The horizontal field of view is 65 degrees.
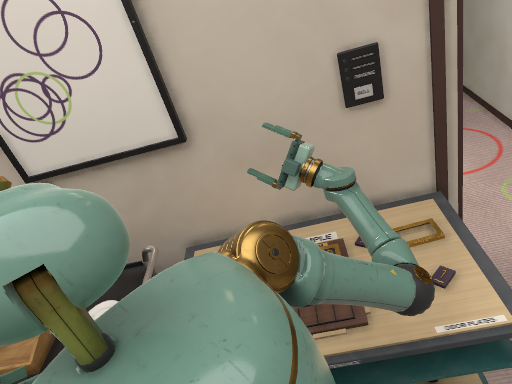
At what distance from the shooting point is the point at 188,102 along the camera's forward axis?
45.74 inches

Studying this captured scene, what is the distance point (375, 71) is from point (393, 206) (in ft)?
1.465

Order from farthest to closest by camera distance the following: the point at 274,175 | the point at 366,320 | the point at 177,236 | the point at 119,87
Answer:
the point at 177,236 > the point at 274,175 > the point at 119,87 > the point at 366,320

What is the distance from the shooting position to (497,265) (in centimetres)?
205.5

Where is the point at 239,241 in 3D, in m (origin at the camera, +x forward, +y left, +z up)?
(0.556, 0.023, -0.068)

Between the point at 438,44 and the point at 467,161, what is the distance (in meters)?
2.027

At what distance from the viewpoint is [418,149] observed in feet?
4.103

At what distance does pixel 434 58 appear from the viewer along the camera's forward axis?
1.089m

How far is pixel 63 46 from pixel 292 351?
101.5 cm

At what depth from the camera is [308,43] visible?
3.531 feet

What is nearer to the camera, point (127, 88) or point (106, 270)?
point (106, 270)

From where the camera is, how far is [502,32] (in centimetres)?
283.8

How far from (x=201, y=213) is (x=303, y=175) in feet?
1.791

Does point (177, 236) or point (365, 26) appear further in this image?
point (177, 236)

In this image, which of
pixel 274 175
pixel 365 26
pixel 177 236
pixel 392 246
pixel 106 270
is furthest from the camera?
pixel 177 236

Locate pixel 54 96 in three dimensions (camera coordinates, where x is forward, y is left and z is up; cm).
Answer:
(113.4, 56.4, 26.7)

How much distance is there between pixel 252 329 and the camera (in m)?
0.382

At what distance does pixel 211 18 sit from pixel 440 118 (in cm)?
70.7

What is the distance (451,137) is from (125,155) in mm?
990

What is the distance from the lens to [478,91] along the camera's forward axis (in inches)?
134.27

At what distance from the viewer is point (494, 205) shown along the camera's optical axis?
2407 mm

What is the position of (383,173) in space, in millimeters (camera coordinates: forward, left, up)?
(1296, -408, 59)

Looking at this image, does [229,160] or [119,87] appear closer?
[119,87]
